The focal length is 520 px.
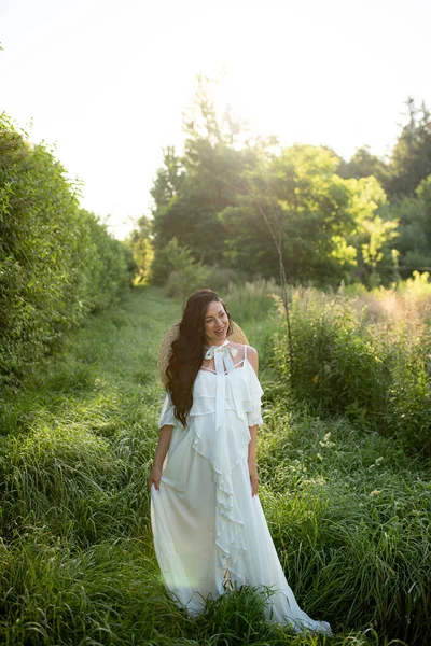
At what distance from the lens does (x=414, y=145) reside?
43781mm

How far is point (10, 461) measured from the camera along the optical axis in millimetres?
3869

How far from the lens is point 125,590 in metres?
2.67

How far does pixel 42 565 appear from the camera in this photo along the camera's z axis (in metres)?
2.74

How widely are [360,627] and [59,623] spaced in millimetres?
1697

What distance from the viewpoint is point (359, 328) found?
6.49 meters

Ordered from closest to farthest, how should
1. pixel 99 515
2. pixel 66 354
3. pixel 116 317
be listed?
pixel 99 515 < pixel 66 354 < pixel 116 317

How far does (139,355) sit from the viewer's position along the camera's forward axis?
29.2 feet

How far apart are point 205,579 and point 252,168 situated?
2148 cm

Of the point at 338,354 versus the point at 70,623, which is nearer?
the point at 70,623

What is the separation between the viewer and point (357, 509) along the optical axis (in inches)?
144

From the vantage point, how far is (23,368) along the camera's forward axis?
5.54 metres

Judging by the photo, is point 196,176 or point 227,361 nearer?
point 227,361

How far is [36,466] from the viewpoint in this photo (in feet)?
12.8

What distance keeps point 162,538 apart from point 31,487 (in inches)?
52.9

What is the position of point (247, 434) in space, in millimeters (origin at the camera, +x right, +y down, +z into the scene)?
(176, 617, 2879)

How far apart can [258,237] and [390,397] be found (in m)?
14.9

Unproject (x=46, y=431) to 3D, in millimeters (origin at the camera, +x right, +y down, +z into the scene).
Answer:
(-1388, 891, 4285)

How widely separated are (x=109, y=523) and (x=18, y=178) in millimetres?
3243

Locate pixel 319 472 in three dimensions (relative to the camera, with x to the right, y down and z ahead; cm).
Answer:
(89, 128, 448)

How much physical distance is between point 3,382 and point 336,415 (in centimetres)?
359

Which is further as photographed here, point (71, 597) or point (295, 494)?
point (295, 494)

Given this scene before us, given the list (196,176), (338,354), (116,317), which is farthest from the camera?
(196,176)
